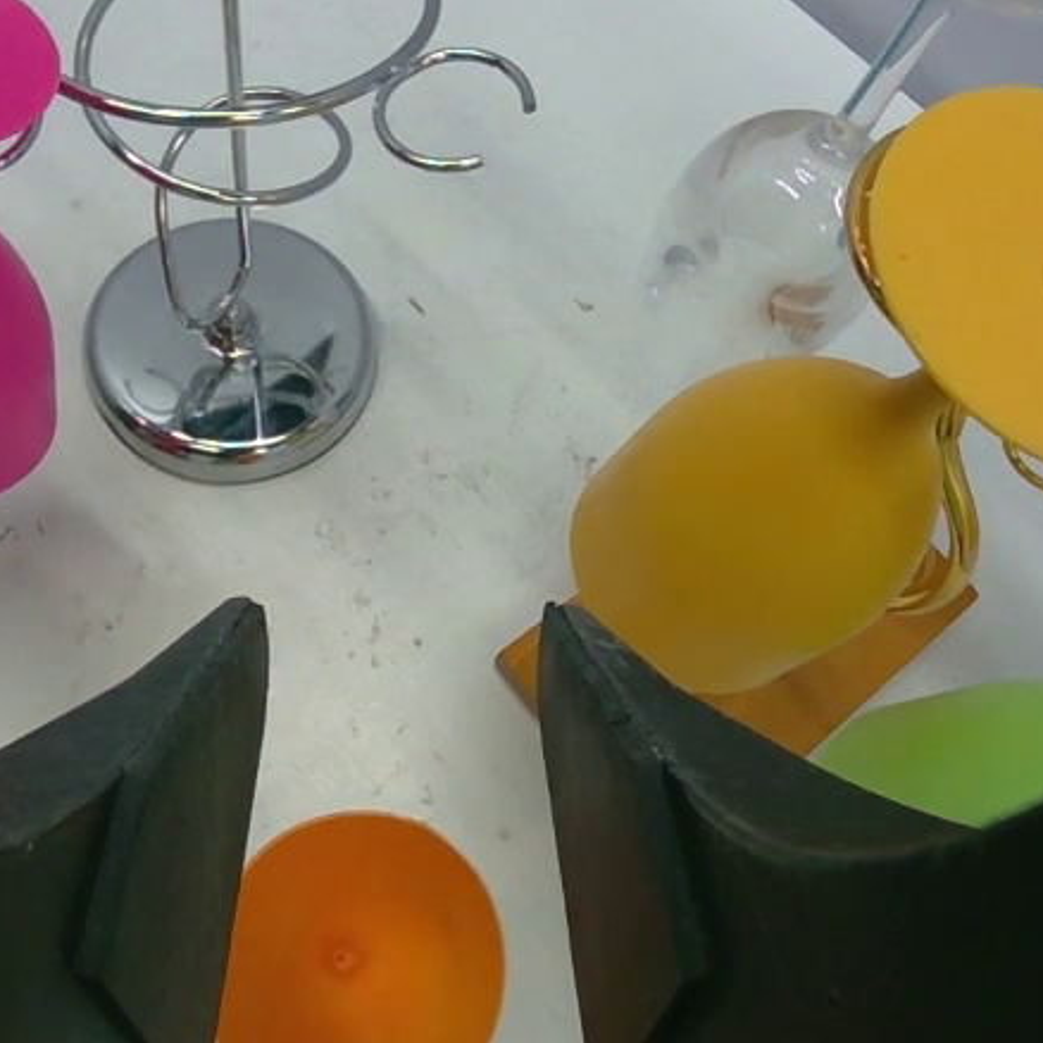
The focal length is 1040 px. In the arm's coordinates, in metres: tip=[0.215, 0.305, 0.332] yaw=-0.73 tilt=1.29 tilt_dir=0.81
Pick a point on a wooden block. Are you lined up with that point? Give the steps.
Wooden block: pixel (803, 706)
Spot straight below the gripper: (350, 839)
Error right in the picture ≈ 0.205 m
Error up in the picture ≈ 0.057 m
Picture right, in the arm's axes = (cos(yaw), sin(yaw)) = (cos(-0.73), sin(-0.73)) = (0.745, -0.667)
Picture up, in the arm's axes = (-sin(yaw), cos(yaw)) = (0.667, 0.745)
Move = error right · picture right + error up · picture up = 0.205 · (0.745, -0.667) + 0.057 · (0.667, 0.745) = (0.191, -0.094) m
Goal = tip + move = (0.215, 0.305) + (0.191, -0.094) = (0.406, 0.211) m
Length of the move = √(0.191² + (-0.094)²) = 0.213 m
Lined up (within 0.02 m)? 0.213 ≥ 0.02, so no
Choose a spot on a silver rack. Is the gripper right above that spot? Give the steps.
Silver rack: pixel (229, 379)
Spot straight below the gripper: (350, 839)
Error right in the picture ≈ -0.065 m
Error up in the picture ≈ 0.213 m
Picture right, in the arm's axes = (cos(yaw), sin(yaw)) = (cos(-0.73), sin(-0.73)) = (0.745, -0.667)
Picture up, in the arm's axes = (-sin(yaw), cos(yaw)) = (0.667, 0.745)
Move = error right · picture right + error up · picture up = -0.065 · (0.745, -0.667) + 0.213 · (0.667, 0.745) = (0.094, 0.202) m
Goal = tip + move = (0.215, 0.305) + (0.094, 0.202) = (0.309, 0.507) m
Length of the move = √(0.094² + 0.202²) = 0.223 m
Lined up (within 0.02 m)? 0.223 ≥ 0.02, so no
